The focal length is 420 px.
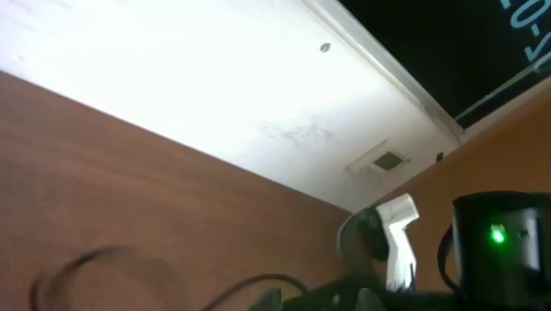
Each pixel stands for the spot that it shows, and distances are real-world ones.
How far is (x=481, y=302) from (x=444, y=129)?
0.824 meters

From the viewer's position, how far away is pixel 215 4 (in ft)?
2.009

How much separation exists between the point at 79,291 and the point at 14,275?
2.84 inches

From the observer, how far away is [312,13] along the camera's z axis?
654 millimetres

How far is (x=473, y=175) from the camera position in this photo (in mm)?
1036

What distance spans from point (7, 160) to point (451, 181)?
0.960 m

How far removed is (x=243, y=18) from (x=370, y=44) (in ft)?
0.823

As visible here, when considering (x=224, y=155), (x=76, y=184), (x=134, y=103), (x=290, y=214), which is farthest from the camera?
(x=290, y=214)

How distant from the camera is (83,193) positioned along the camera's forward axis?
0.617 m

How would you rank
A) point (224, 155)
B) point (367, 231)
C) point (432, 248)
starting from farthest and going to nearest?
point (432, 248), point (224, 155), point (367, 231)

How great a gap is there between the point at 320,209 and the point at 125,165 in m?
0.552

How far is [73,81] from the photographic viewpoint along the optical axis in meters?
0.670

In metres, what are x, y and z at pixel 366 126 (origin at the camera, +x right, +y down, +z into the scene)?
(0.203, -0.065, 0.910)

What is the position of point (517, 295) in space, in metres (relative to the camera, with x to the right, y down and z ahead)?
(0.147, 0.085, 0.235)

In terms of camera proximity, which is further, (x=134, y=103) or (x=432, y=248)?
(x=432, y=248)

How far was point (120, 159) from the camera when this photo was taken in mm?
701

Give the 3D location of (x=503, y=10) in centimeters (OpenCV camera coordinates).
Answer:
(45.3, -28.9, 77.9)

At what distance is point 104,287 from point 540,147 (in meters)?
0.964

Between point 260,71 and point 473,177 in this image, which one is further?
point 473,177

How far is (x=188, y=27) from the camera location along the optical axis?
2.078 feet

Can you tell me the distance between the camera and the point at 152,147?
77.0 cm

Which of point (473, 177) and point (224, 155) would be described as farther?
point (473, 177)

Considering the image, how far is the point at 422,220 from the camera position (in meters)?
1.094
